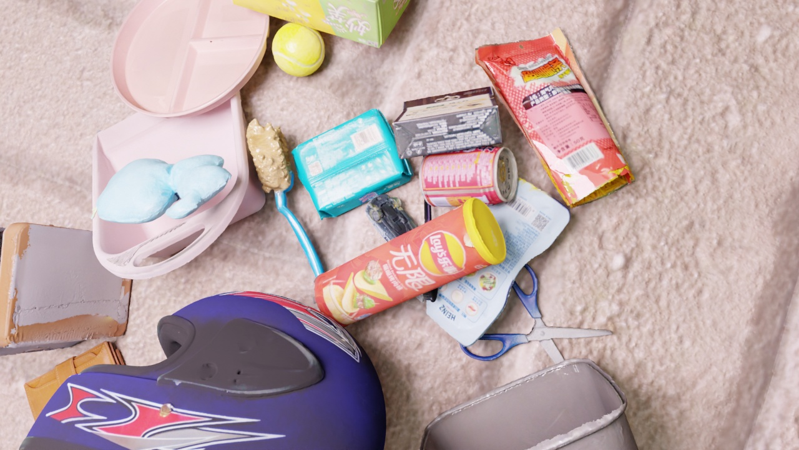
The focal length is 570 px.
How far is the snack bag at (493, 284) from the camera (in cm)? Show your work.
Edge pixels: (545, 193), (443, 330)
True size across the view ~ 19.4 cm
Apparent size = sqrt((545 - 443)**2 + (330 - 193)**2) = 171 px
Depth = focal length * true size / apparent size = 570 * 19.4 / 171 = 64.7 cm
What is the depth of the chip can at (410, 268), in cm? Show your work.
Edge pixels: (322, 312), (498, 222)
True size across the view ~ 21.3 cm
Apparent size = sqrt((498 - 322)**2 + (312 - 222)**2) = 198 px
Depth = focal length * true size / apparent size = 570 * 21.3 / 198 = 61.3 cm
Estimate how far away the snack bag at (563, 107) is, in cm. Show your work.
Edge pixels: (515, 42), (594, 200)
True size across the view ~ 19.9 cm
Apparent size = sqrt((594 - 515)**2 + (200 - 42)**2) = 177 px
Depth = focal length * true size / apparent size = 570 * 19.9 / 177 = 64.1 cm
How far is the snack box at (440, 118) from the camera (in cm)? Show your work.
Edge pixels: (393, 131), (498, 114)
True size across the view ~ 12.3 cm
Apparent size = sqrt((498 - 393)**2 + (131 - 114)**2) = 106 px
Depth = focal length * true size / apparent size = 570 * 12.3 / 106 = 66.1 cm
